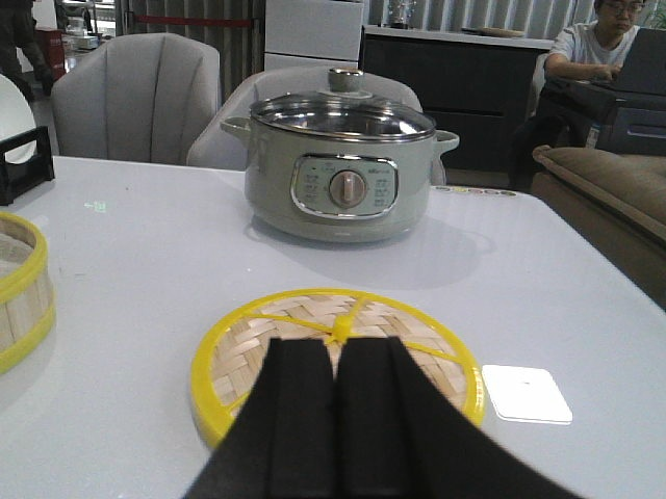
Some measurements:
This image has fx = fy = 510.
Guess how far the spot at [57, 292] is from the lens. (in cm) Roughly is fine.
roughly 49 cm
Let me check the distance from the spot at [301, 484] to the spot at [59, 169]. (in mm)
roughly 875 mm
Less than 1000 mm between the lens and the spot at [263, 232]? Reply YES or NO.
YES
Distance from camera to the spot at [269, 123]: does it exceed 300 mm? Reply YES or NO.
YES
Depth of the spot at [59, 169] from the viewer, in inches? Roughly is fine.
roughly 32 in
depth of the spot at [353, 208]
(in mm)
roughly 584 mm
